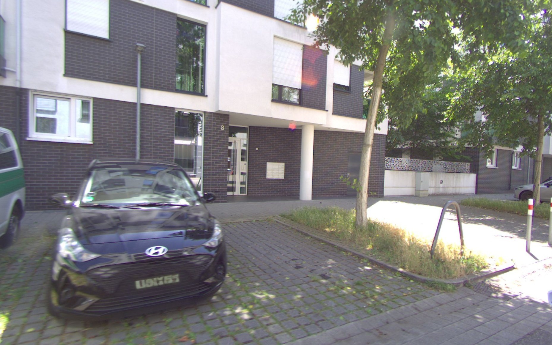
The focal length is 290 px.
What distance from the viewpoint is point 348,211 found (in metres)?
8.30

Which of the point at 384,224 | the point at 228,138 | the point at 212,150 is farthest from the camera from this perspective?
the point at 228,138

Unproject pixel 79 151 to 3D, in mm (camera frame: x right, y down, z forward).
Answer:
(-5494, -573, 8221)

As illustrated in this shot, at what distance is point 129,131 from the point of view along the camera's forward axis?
8.87 metres

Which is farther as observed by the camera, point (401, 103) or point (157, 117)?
point (157, 117)

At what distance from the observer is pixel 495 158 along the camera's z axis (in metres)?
20.4

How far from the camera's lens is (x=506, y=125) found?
1120 cm

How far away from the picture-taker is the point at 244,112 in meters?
10.1

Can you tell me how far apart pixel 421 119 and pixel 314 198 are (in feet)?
29.2

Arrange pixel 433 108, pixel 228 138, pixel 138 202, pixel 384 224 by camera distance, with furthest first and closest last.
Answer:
pixel 433 108, pixel 228 138, pixel 384 224, pixel 138 202

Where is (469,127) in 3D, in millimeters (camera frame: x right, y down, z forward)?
(8360, -1876, 12586)

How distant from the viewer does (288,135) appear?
44.0 feet

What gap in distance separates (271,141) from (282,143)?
50 centimetres

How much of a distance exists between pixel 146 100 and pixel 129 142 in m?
1.32

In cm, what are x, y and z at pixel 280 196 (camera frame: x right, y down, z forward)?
(20, 98, 1228)

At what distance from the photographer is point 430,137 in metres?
17.8

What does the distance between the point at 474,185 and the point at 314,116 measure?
14057 millimetres

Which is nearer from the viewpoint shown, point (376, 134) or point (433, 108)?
point (376, 134)

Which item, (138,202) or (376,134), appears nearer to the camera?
(138,202)

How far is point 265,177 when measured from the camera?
13.3 meters

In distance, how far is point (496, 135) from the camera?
1160 centimetres

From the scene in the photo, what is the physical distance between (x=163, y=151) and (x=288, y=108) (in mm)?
4732

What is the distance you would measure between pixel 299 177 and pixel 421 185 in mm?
7833
